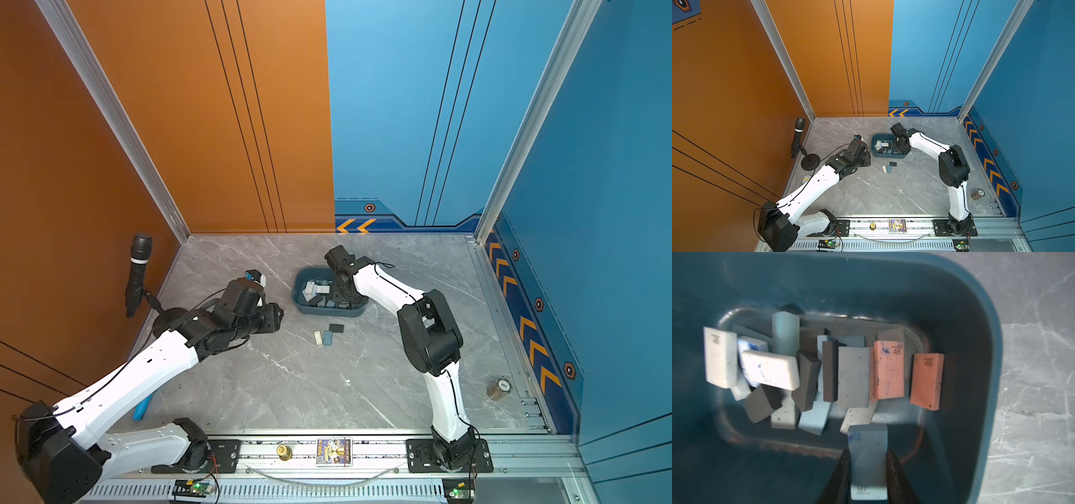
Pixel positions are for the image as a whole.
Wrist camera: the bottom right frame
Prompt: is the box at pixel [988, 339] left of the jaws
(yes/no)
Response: no

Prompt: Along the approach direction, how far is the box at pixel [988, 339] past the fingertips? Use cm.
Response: About 1.2 centimeters.

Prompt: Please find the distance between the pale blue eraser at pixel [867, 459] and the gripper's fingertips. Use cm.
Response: Close to 0.8 centimeters.

